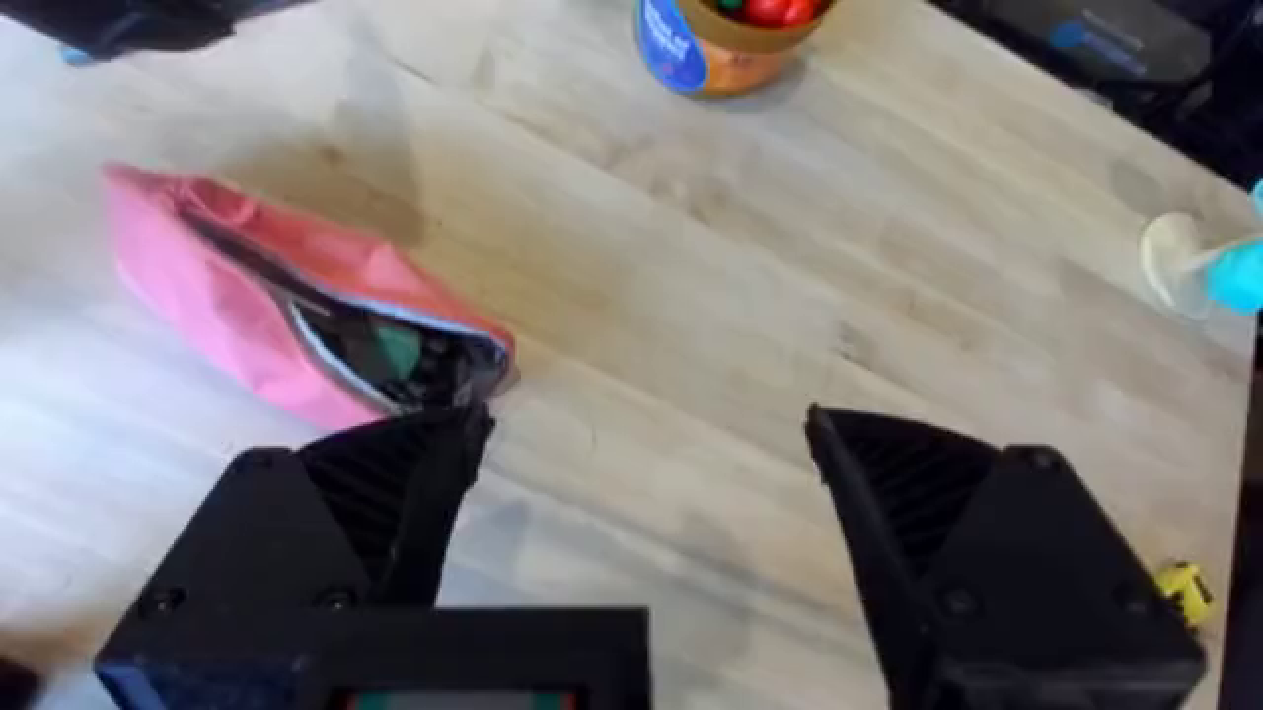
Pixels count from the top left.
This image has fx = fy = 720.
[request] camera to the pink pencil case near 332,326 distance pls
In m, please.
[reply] 0.385
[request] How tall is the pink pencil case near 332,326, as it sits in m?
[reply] 0.101
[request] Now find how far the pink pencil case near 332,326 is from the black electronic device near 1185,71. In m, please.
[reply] 2.418
